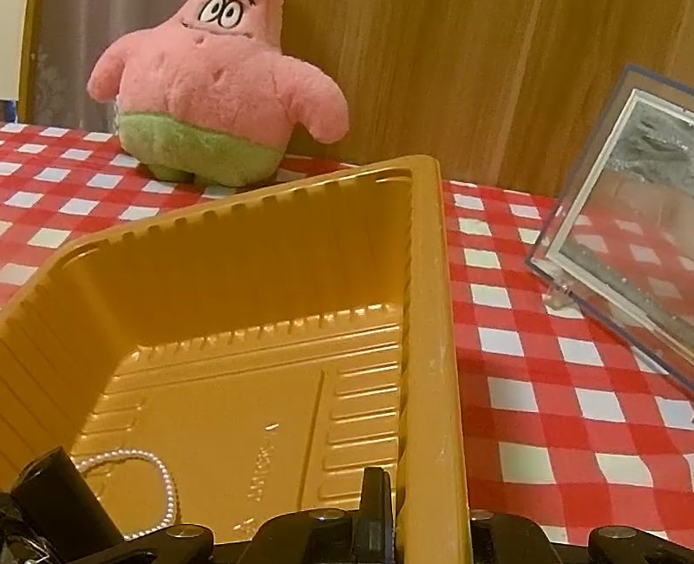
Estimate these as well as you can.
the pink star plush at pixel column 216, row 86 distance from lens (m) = 0.49
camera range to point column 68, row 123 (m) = 1.53
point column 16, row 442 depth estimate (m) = 0.23
